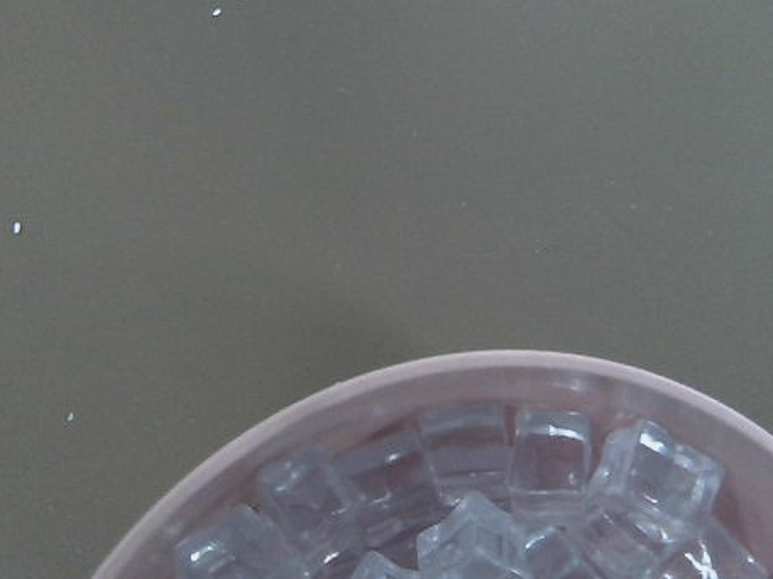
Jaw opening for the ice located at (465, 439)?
2.2 cm
